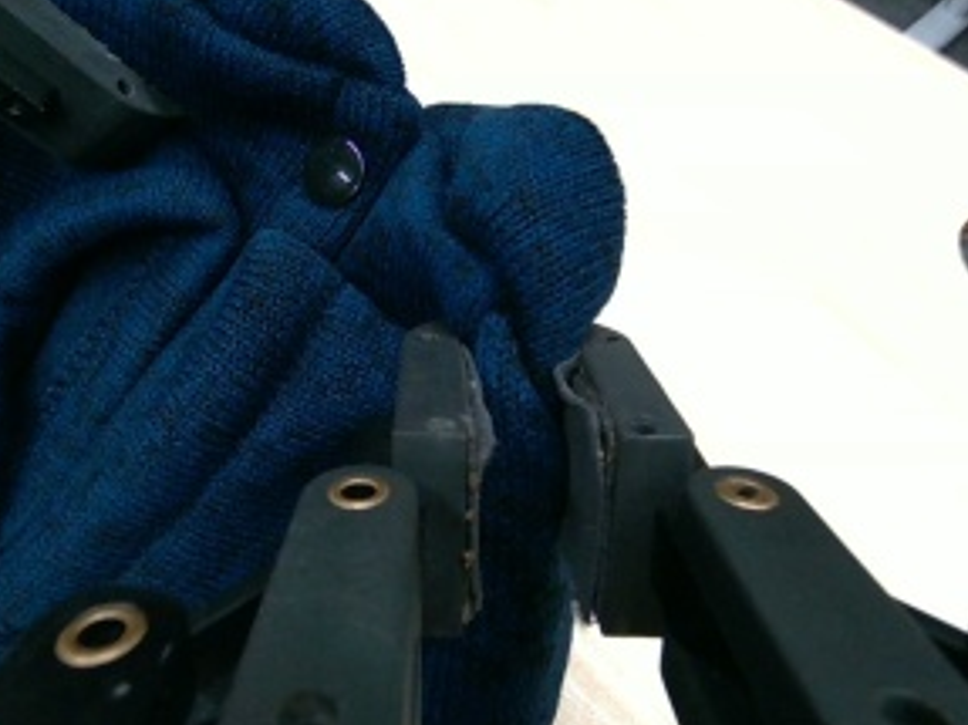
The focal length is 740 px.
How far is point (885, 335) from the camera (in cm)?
24.7
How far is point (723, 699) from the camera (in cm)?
6.4
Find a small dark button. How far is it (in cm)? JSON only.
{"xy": [335, 160], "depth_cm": 10.9}
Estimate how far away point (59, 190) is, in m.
0.118
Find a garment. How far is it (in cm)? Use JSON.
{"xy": [62, 365], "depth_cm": 12.0}
